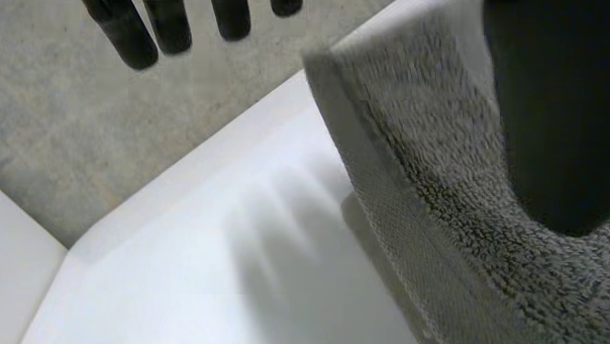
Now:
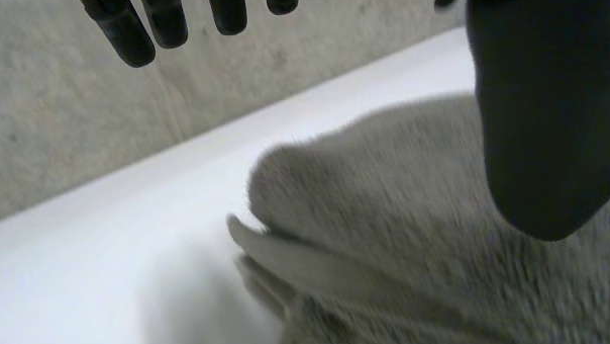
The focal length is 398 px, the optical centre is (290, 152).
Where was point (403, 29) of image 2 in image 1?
out of view
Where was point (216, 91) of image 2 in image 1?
out of view
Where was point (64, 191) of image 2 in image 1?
[280, 82]
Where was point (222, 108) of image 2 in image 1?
out of view
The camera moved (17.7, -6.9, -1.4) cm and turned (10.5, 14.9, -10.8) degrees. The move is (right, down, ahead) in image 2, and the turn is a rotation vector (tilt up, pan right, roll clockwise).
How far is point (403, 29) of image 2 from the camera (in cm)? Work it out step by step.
Same point in image 1: out of view, so can't triangulate
Depth: about 81.3 cm
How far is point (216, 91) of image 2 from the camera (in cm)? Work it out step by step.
Same point in image 1: out of view, so can't triangulate
Depth: about 65.8 cm
